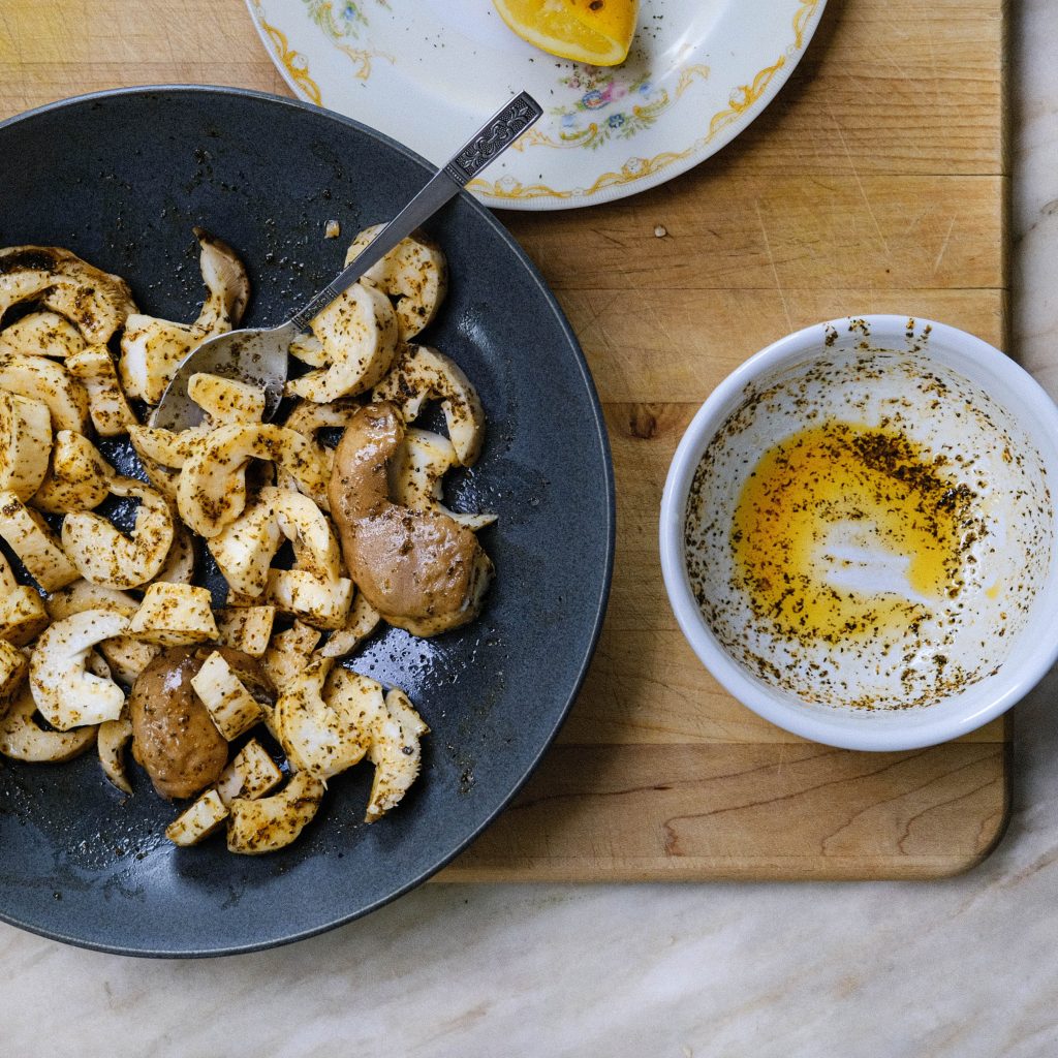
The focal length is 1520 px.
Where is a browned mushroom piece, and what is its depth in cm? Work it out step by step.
Pixel: (399, 536)
Opposite edges: (346, 429), (449, 627)
Apparent size = sqrt((449 - 346)^2 + (627 - 429)^2) = 223 px
Physical size ≈ 7.4 cm
Depth = focal length * physical size / apparent size = 1520 * 7.4 / 223 = 50.4 cm
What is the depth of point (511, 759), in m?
0.508
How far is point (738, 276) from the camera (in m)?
0.525
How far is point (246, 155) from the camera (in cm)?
51.0
